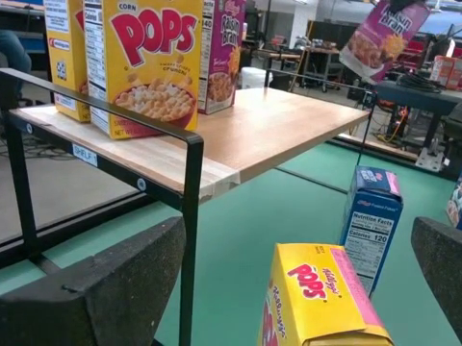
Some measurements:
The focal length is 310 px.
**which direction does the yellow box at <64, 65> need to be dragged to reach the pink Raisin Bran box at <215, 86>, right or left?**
Right.

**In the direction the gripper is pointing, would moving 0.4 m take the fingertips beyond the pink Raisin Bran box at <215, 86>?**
Yes.

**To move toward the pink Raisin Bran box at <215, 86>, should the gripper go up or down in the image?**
Up.

